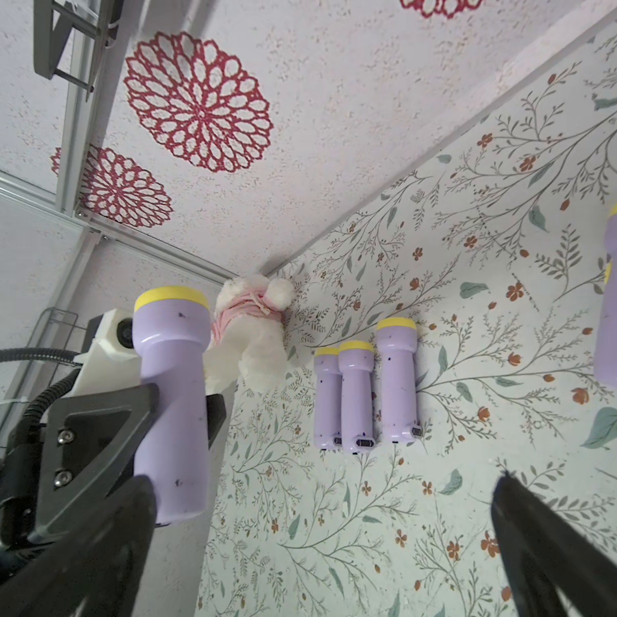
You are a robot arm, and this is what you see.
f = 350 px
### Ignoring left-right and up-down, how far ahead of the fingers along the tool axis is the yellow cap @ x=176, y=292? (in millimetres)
132 millimetres

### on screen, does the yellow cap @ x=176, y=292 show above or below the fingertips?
above

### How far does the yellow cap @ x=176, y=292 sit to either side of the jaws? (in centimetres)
left: 9.4 centimetres

